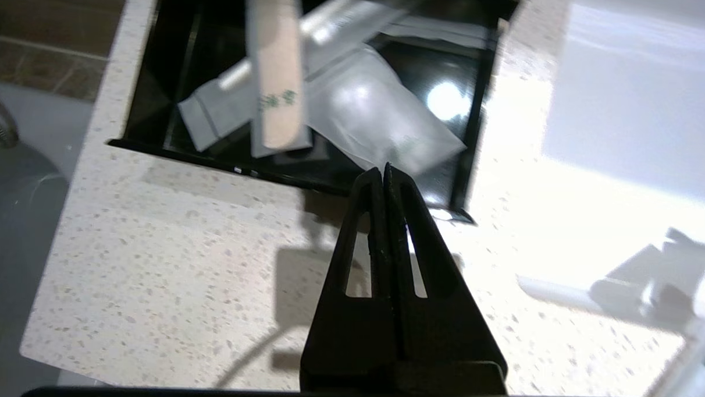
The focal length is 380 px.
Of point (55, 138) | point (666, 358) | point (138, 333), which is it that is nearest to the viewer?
point (666, 358)

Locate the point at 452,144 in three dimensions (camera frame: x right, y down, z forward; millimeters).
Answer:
(56, -30, 210)

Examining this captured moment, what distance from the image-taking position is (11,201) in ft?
1.96

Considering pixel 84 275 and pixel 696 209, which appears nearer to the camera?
pixel 696 209

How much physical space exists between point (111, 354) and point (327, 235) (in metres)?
0.17

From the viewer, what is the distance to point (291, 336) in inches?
9.67

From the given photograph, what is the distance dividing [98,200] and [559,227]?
313 mm

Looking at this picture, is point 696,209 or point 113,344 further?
point 113,344

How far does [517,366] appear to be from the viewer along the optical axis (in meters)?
0.23

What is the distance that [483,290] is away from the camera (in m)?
0.23

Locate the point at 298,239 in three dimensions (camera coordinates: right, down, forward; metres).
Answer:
(-0.036, 0.027, 0.251)

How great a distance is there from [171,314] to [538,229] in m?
0.25

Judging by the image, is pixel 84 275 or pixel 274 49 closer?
pixel 274 49

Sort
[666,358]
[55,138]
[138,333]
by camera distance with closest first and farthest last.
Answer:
[666,358] < [138,333] < [55,138]

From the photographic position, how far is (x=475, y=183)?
24.1 cm

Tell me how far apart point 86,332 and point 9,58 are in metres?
0.58

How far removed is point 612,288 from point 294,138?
0.691 ft

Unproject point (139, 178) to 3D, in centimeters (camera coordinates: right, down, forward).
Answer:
(-15.1, -1.4, 26.7)

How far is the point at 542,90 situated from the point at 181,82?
0.777 feet

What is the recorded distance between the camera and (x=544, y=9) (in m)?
0.25

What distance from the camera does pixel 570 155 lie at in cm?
23.8

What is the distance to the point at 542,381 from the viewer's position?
8.89 inches

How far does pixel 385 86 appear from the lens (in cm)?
22.1
